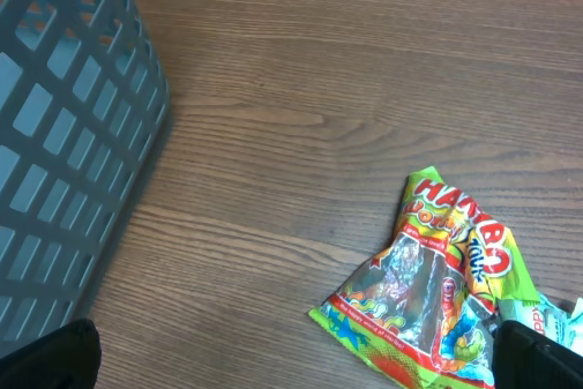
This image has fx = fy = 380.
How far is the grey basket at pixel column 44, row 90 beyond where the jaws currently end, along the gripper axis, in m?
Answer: Close to 0.133 m.
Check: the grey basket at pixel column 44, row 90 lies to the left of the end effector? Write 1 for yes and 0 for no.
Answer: 1
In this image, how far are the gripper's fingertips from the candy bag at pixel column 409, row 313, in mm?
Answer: The gap is 195 mm.
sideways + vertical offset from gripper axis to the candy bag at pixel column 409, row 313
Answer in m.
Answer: You'd move 0.084 m right and 0.112 m down.
